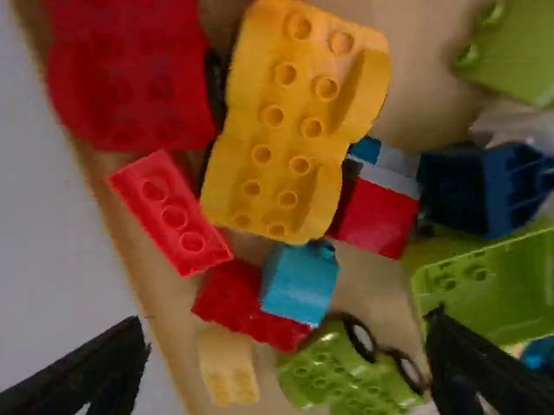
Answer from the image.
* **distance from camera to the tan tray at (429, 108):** 159 millimeters.
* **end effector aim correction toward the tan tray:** Right: 68 millimeters, up: 46 millimeters.
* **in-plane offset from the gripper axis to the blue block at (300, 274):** Right: 8 millimeters, down: 31 millimeters.
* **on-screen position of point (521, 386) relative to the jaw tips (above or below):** Below.
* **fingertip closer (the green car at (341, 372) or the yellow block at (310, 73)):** The yellow block.
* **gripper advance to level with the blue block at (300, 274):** 68 millimeters.
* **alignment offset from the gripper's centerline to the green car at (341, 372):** Right: 35 millimeters, down: 112 millimeters.
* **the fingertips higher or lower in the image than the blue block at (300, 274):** Lower.
